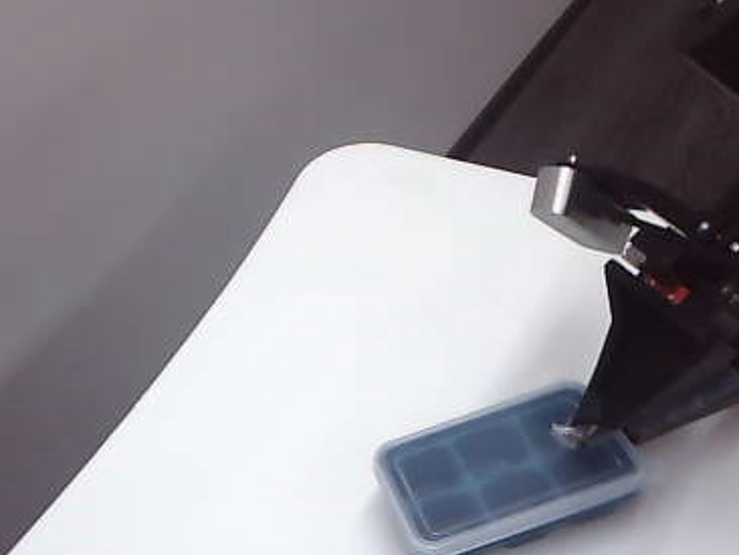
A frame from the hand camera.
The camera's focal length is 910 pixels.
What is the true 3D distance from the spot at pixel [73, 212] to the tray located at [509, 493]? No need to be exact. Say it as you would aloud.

sixty-three centimetres

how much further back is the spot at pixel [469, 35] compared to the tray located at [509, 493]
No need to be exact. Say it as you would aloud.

one hundred twenty-four centimetres

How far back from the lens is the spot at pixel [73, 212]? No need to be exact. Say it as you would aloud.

ninety-one centimetres

